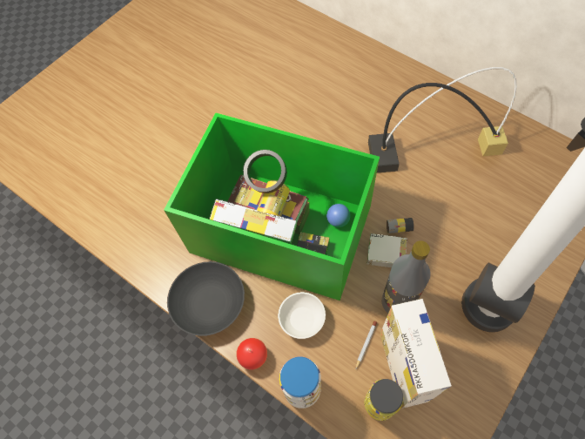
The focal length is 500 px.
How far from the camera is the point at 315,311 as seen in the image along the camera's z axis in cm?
113.2

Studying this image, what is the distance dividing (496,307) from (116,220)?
0.912m

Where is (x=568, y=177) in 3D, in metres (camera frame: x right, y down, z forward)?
(0.416, -0.063, 0.738)

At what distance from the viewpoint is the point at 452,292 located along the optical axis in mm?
1144

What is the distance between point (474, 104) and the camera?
1.196 meters

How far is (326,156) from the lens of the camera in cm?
111.5

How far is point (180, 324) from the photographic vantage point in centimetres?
111.1

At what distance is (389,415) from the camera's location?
0.944m

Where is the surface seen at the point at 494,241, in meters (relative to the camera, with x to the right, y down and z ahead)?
(0.488, 0.054, 1.195)

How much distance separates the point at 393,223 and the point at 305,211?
0.691ft

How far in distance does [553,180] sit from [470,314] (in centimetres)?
45.3

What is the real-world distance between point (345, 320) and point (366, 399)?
0.184 metres

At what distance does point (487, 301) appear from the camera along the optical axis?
1.011 metres

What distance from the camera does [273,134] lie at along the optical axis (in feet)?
3.652

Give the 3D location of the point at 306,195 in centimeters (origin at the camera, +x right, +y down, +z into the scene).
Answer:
(3.7, -6.1, 127.6)

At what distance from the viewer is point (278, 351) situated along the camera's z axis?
1.105 metres

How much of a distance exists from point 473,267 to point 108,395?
1.488 m

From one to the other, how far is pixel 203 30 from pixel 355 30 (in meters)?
0.468
